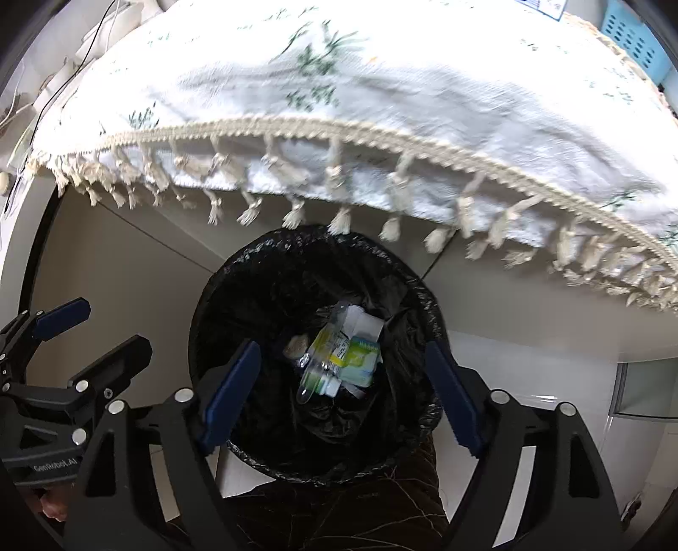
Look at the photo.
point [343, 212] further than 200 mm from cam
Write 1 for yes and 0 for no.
0
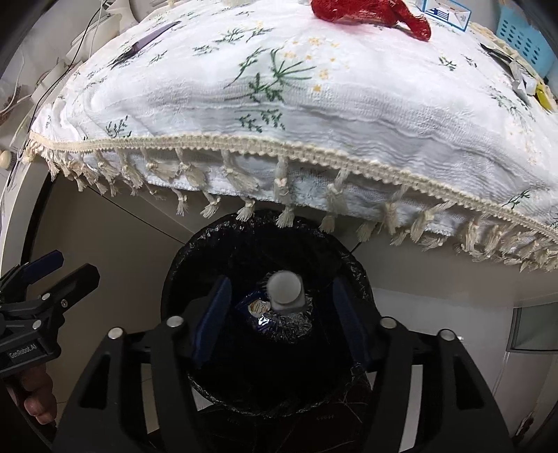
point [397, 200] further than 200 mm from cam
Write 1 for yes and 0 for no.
0
